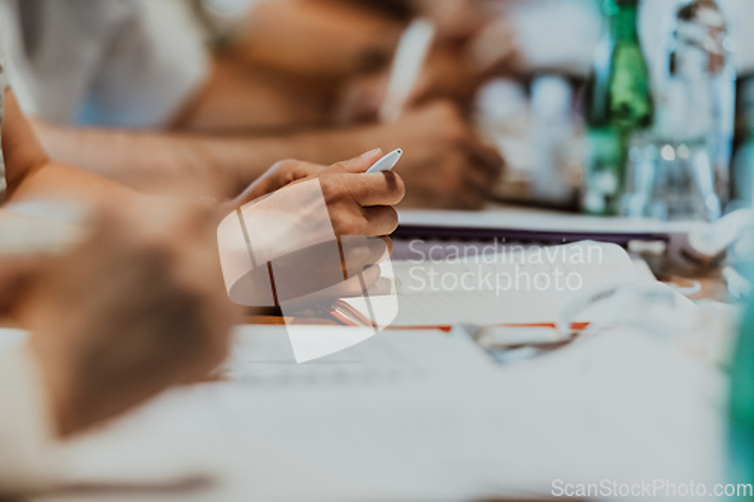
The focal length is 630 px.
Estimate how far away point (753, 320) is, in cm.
23.6
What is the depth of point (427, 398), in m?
0.25
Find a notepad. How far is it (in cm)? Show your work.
Position in the image: (495, 287)
Opposite edges: (335, 308), (634, 266)
Size in pixels = sqrt((634 - 335)^2 + (308 - 266)^2) = 302 px
Real size ≈ 17.0 cm
Distance = focal length * real size / size in pixels = 630 * 17.0 / 302 = 35.5 cm
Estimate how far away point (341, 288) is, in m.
0.32
